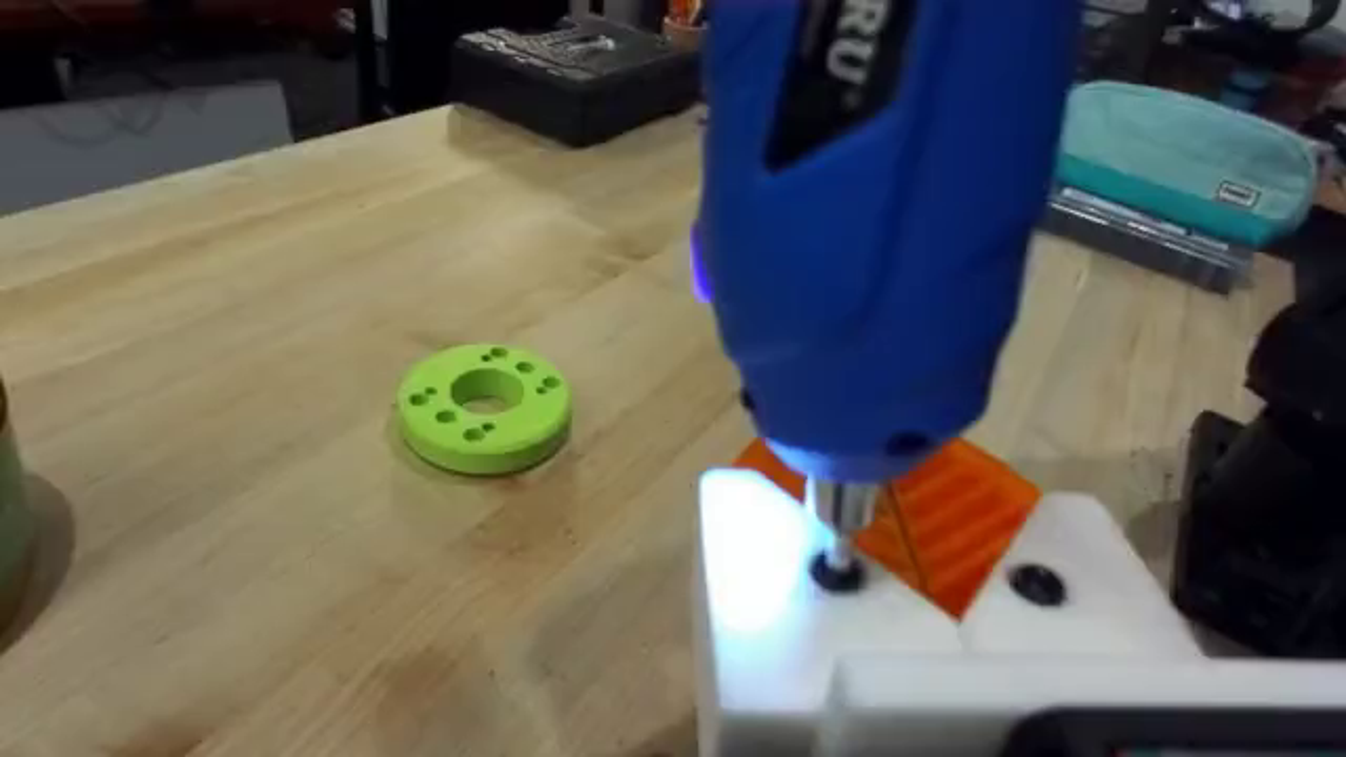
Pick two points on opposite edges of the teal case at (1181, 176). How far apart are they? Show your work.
Physical span ≈ 11.2 cm
Opposite edges: (1167, 217), (1208, 102)
Span in the image = √((1208 − 1167)² + (217 − 102)²) = 122 px
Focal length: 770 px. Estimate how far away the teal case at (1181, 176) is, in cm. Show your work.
Distance = focal length × physical span ÷ span in the image = 770 × 11.2 ÷ 122 = 70.7 cm
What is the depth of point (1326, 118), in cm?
133.0
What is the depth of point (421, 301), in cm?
49.0
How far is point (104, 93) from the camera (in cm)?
129.8
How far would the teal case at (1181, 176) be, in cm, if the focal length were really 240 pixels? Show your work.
Distance = focal length × physical span ÷ span in the image = 240 × 11.2 ÷ 122 = 22.0 cm
